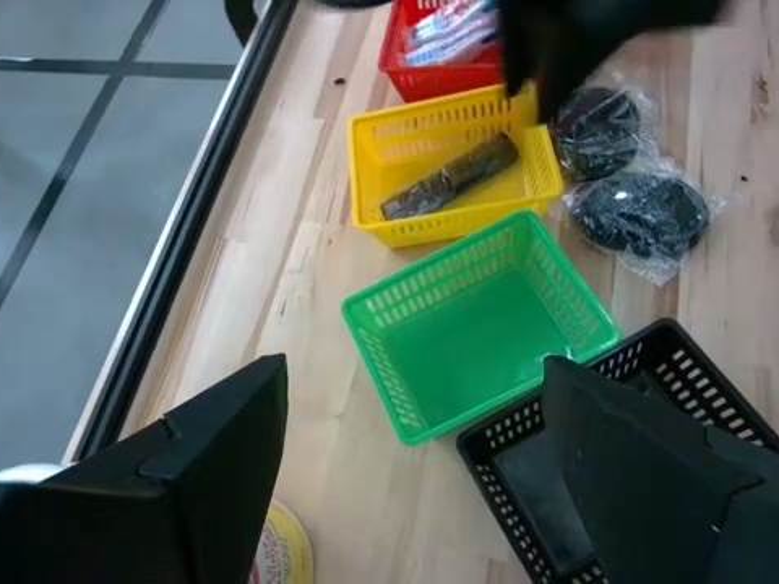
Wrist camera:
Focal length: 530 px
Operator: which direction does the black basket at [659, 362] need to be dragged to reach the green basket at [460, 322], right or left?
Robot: left
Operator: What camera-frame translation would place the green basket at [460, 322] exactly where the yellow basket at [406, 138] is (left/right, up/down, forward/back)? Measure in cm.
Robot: 3.7 centimetres left / 15.7 centimetres up / 5.1 centimetres forward
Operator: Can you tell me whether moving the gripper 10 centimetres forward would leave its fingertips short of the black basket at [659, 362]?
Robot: yes
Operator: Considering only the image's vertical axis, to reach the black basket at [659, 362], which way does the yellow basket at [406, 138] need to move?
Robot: down
